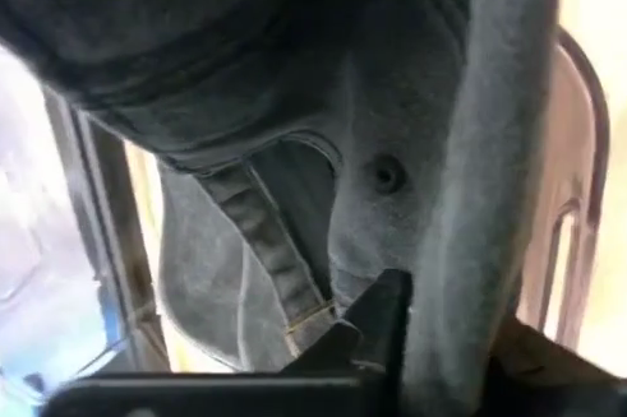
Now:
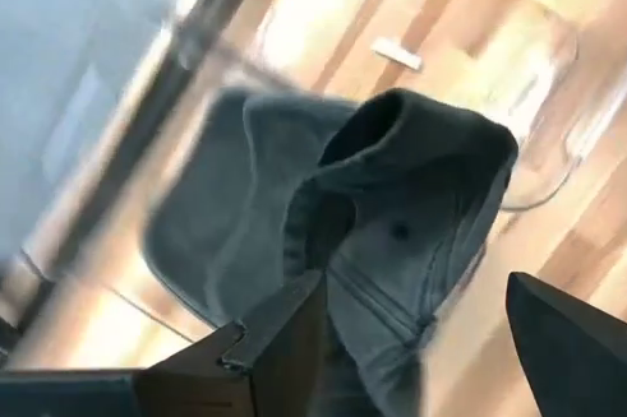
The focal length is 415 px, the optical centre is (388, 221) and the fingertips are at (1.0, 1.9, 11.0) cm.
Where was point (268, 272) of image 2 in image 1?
[274, 306]
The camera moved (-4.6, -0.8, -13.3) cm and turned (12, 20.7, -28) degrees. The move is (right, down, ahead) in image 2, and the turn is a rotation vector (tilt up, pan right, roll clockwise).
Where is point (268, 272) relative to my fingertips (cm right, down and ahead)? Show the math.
Same point in image 1: (274, 306)
Lens distortion: small
Corrected for the turn = (274, 306) rotated by (-12, -20.7, 28) degrees = (16, 302)
Disparity in x = 16 − 268 = -252 px
Pixels from centre = 16 − 388 = -372 px
Depth = (focal length × move right − pixels from centre × move ahead) / disparity = (415 × (-4.6) − (-372) × (-13.3)) / (-252) = (-1909 − 4947.6) / (-252) = -6856.6 / (-252) = 27.2 cm
Right of the camera = (x − centre x) × depth / focal length = (268 − 388) × 27.2 / 415 = -7.9 cm
Down from the camera = (y − centre y) × depth / focal length = (272 − 221) × 27.2 / 415 = 3.3 cm
Offset = (right, down, depth) − fingertips = (-7.9, 3.3, 27.2) − (1.0, 1.9, 11.0) = (-8.9, 1.4, 16.2) cm
Is that point where the fingertips would close? no
